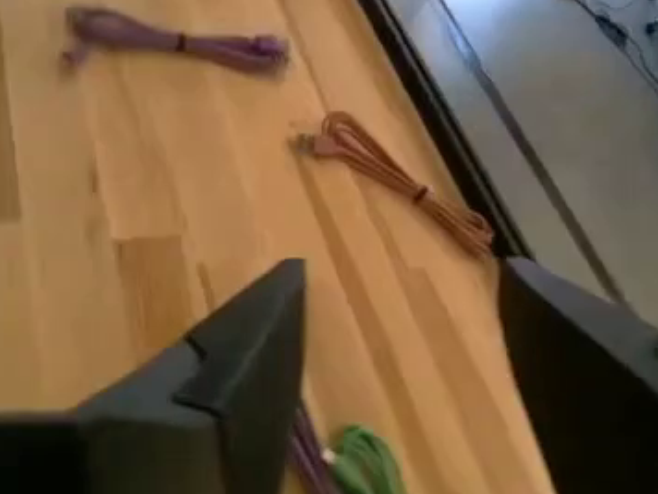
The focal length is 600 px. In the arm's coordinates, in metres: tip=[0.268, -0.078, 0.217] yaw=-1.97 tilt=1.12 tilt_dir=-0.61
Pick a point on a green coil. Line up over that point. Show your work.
Green coil: pixel (366, 465)
Where the gripper would land: below the image
Gap right in the image ≈ 0.097 m
Gap up in the image ≈ 0.039 m
Image right, in the arm's axes = (cos(yaw), sin(yaw)) = (cos(-1.97), sin(-1.97)) = (-0.389, -0.921)
Image up, in the arm's axes = (-sin(yaw), cos(yaw)) = (0.921, -0.389)
Move = gap right × image right + gap up × image up = 0.097 × (-0.389, -0.921) + 0.039 × (0.921, -0.389) = (-0.002, -0.105) m
Target = tip + move = (0.268, -0.078) + (-0.002, -0.105) = (0.266, -0.183) m
Distance to move = √((-0.002)² + (-0.105)²) = 0.105 m
Lined up to begin with (within 0.02 m)? 0.105 ≥ 0.02, so no
